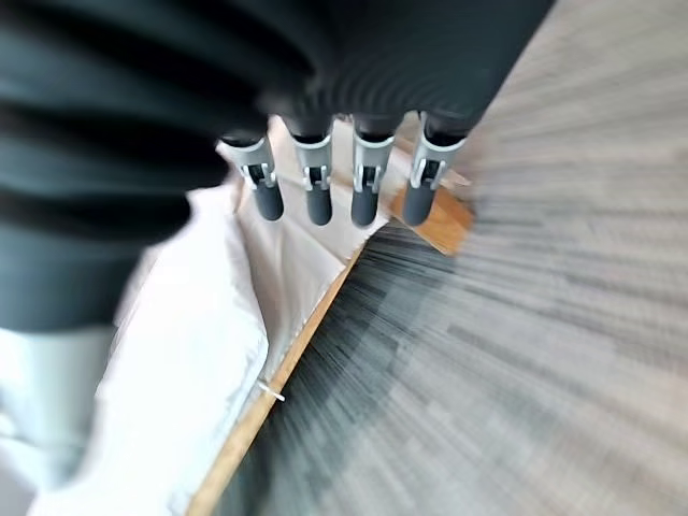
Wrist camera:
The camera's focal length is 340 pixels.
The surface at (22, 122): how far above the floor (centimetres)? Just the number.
65.5
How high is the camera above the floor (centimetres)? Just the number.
62.5
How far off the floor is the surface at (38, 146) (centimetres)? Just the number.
65.2
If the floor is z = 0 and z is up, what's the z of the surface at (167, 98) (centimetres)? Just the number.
63.3
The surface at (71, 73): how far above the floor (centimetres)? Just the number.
64.5
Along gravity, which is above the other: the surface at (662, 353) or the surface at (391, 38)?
surface at (391, 38)
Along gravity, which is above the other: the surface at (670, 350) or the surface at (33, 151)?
surface at (33, 151)
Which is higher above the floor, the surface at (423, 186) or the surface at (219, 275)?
surface at (423, 186)
